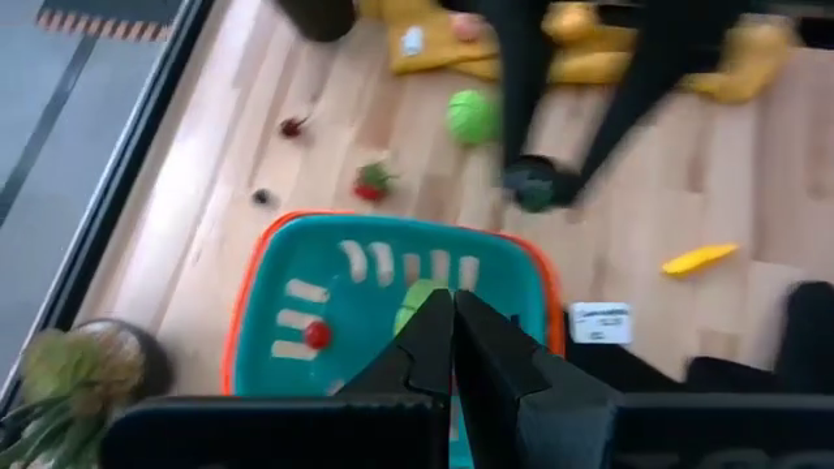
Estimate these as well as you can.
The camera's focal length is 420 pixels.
The range from the camera to the red cherry at pixel x=317, y=332 is 38.2 centimetres.
In real life, the white tag at pixel x=601, y=319 is about 5.3 centimetres long.
The real-world width of the white tag at pixel x=601, y=319 is close to 3.5 centimetres.
The distance separating the red cherry at pixel x=317, y=332 and the white tag at pixel x=601, y=319 is roughly 25.4 centimetres.
From the viewpoint of this photo, the white tag at pixel x=601, y=319 is 37.3 centimetres away.
